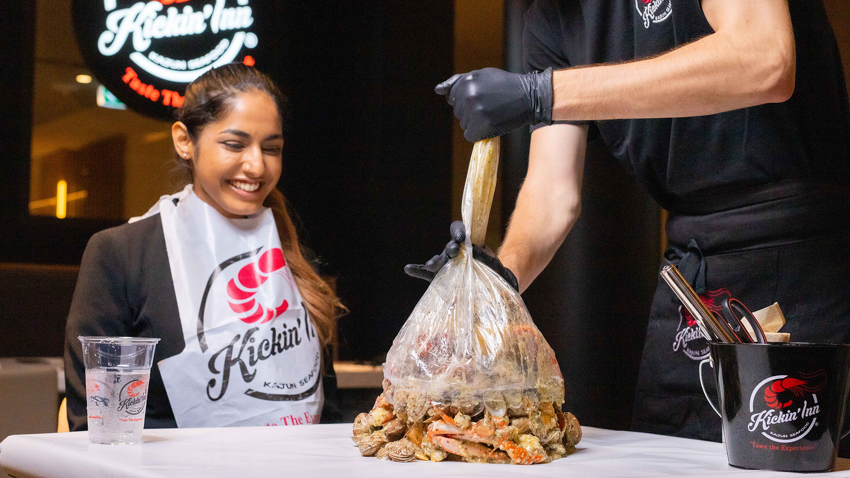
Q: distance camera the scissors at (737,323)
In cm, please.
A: About 126.1 cm.
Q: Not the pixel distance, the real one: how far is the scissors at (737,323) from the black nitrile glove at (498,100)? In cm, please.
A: About 37.8 cm.
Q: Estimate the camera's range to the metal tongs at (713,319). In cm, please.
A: About 121.4 cm.
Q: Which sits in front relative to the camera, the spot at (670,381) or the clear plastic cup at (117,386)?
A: The clear plastic cup at (117,386).
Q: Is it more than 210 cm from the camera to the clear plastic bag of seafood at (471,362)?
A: No.
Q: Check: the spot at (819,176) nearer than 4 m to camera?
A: Yes.
